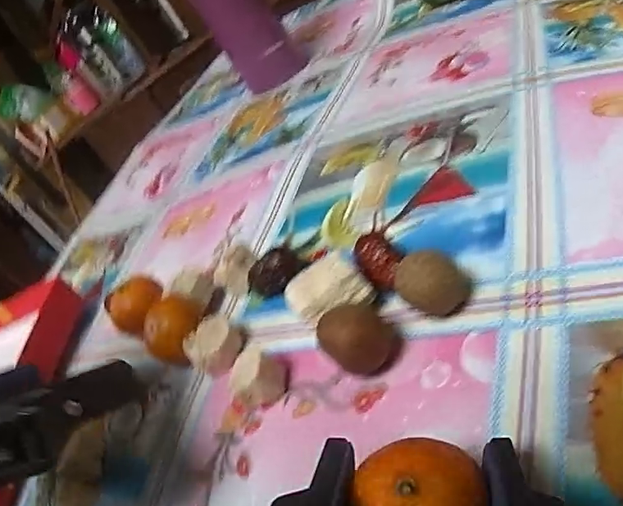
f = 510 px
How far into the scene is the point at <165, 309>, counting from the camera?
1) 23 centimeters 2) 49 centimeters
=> 1)
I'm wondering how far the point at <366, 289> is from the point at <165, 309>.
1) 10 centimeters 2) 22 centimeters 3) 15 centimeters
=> 1)
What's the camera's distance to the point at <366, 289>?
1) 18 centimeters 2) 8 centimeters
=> 1)
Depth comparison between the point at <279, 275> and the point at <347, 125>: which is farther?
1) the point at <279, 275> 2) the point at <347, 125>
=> 2)
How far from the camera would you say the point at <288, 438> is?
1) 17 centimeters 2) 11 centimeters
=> 1)
